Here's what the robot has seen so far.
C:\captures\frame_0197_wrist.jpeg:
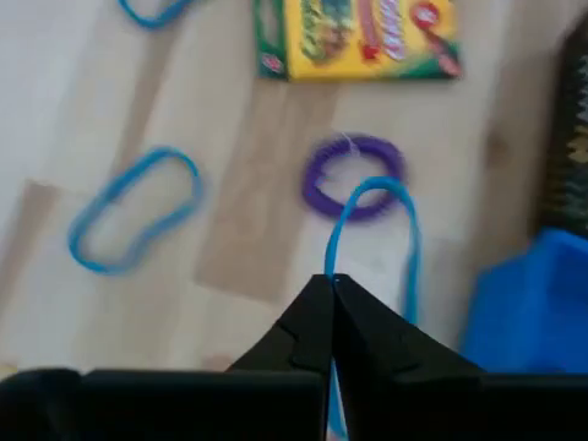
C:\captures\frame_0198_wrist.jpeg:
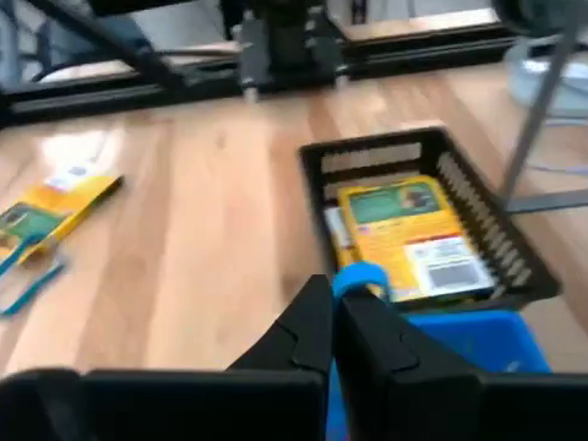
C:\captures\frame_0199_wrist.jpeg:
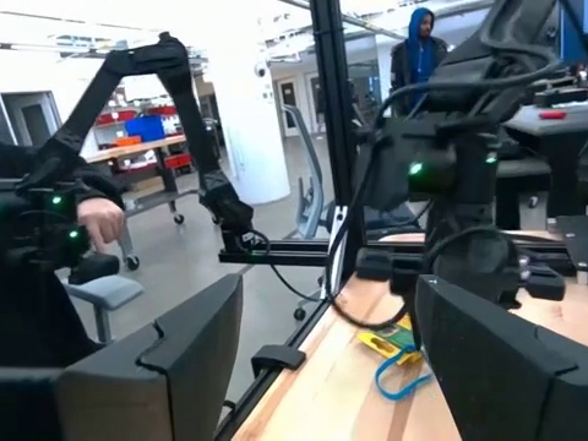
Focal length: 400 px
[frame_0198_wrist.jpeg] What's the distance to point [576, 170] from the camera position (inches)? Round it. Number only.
13
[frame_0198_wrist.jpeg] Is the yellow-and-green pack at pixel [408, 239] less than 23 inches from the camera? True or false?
true
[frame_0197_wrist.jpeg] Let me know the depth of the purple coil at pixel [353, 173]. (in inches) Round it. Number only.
8
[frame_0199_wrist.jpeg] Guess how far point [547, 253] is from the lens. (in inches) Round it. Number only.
22
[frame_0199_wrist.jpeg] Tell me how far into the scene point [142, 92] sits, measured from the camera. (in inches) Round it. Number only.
197
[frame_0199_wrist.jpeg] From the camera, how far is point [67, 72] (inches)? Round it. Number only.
194
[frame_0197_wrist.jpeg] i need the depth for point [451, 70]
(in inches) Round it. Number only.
9
